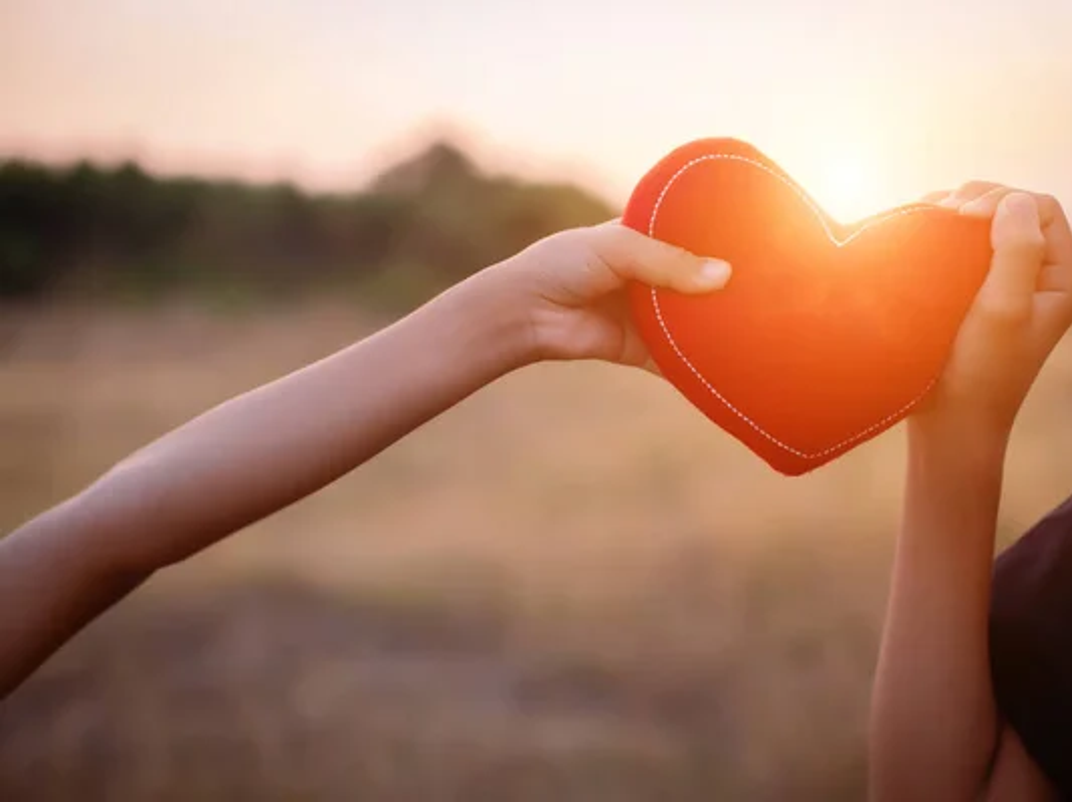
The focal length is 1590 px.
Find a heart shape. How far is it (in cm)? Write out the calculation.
Position in the image: (799, 304)
Opposite edges: (622, 220), (940, 364)
Apparent size = √((940 - 622)² + (364 - 220)²) = 349 px
True size ≈ 15.0 cm
Depth = focal length · true size / apparent size = 1590 · 15.0 / 349 = 68.3 cm
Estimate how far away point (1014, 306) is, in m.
0.650
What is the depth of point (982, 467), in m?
0.669
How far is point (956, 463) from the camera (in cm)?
67.2
